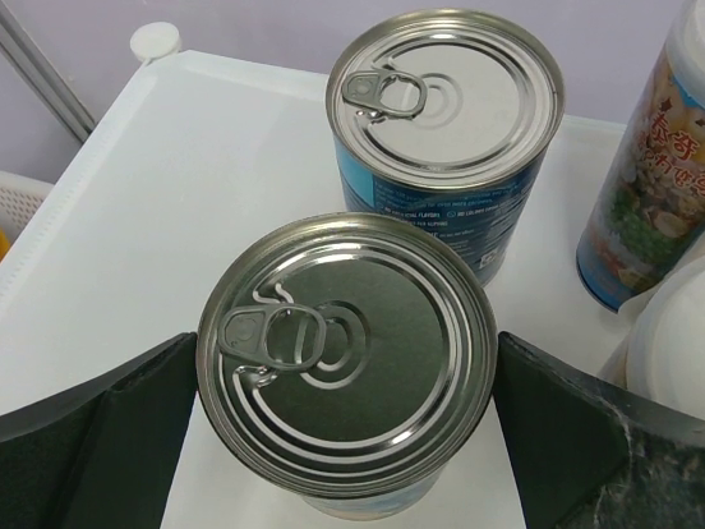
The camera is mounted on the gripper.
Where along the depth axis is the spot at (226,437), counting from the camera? approx. 121 mm
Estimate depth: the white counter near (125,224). approx. 292 mm
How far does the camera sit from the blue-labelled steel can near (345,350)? approx. 130 mm
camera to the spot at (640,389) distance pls approx. 105 mm
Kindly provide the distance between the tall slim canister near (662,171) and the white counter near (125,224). approx. 268 mm
